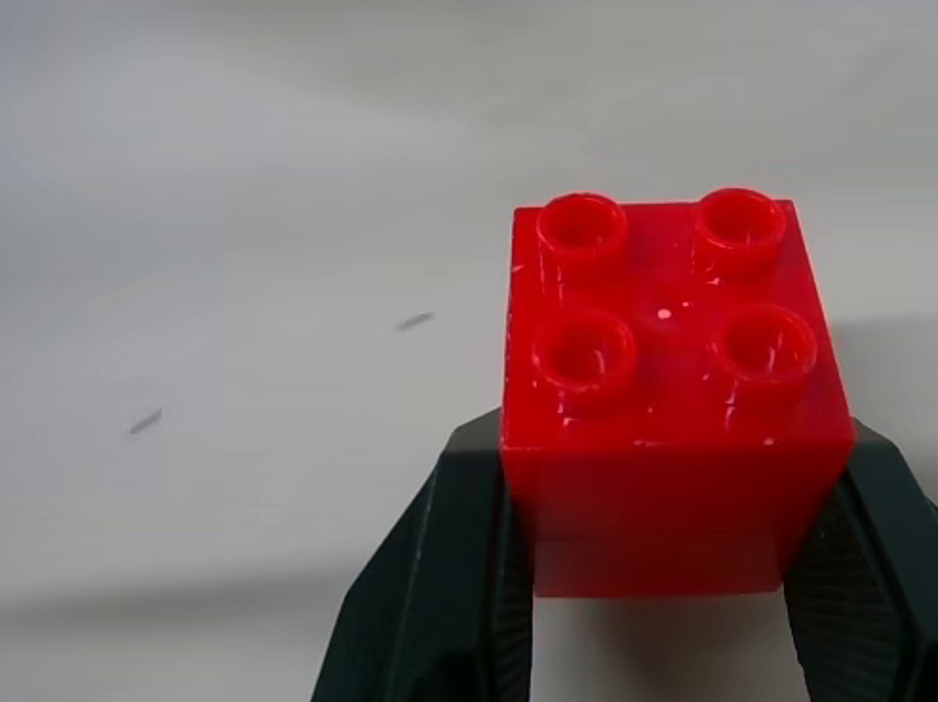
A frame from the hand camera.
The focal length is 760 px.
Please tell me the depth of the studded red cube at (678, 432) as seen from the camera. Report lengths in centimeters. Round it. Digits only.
7
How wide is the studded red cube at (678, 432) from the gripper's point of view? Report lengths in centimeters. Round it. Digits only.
3
